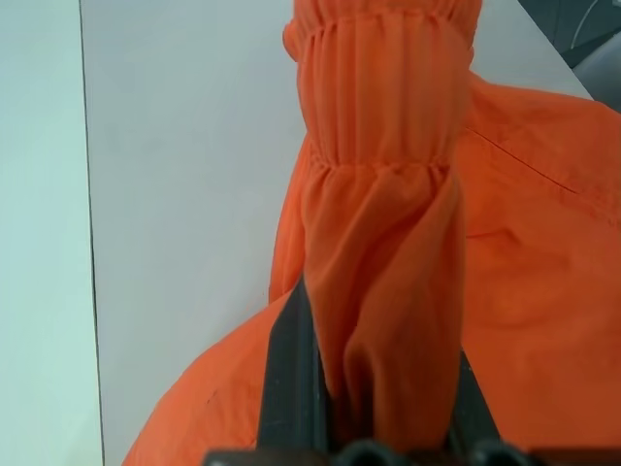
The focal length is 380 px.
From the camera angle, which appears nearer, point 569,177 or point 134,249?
point 569,177

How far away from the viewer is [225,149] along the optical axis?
0.277 meters

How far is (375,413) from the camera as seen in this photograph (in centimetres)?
6.3

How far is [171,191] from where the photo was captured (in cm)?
27.6

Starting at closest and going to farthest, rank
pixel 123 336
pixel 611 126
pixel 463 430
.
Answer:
pixel 463 430
pixel 611 126
pixel 123 336

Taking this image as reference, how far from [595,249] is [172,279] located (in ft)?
0.761

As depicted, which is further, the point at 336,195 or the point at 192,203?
the point at 192,203

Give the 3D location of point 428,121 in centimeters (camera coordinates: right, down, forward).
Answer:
(1.9, -1.8, 6.2)

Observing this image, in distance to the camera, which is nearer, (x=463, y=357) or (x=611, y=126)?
(x=463, y=357)

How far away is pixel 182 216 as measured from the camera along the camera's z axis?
26.7 centimetres

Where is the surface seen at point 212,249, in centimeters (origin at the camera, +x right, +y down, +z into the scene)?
(-6.3, 1.1, 25.2)

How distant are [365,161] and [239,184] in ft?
0.688

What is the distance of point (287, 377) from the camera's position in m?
0.062

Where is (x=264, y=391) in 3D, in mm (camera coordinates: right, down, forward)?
(-7, 26, 62)

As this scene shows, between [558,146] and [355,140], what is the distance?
156 millimetres

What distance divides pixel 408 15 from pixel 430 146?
0.073 ft

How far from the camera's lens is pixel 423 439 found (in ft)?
0.201

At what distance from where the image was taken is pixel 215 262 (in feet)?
0.812

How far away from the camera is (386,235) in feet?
0.203

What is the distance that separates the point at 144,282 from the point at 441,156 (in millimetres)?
238

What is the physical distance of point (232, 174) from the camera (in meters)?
0.268

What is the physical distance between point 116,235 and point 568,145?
0.913 feet

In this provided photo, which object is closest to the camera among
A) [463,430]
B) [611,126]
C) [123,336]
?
[463,430]
